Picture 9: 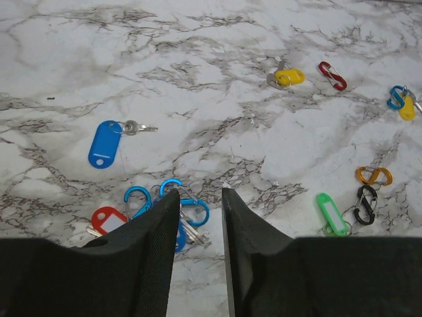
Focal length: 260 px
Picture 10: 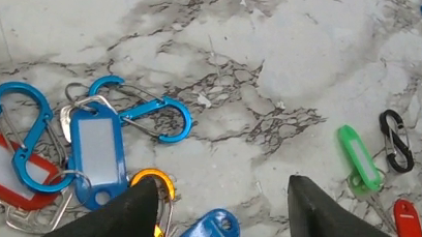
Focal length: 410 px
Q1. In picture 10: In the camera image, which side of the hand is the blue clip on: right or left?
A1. left

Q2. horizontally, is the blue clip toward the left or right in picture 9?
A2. left

